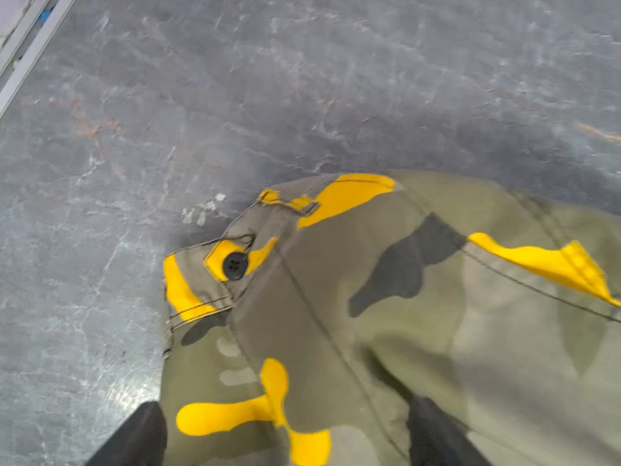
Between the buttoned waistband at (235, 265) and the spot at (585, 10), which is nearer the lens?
buttoned waistband at (235, 265)
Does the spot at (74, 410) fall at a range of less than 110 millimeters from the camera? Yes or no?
No.
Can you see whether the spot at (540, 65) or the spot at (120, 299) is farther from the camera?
spot at (540, 65)
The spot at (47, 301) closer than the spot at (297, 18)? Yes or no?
Yes.
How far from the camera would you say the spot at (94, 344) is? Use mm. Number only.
237
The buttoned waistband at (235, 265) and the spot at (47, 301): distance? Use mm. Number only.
143
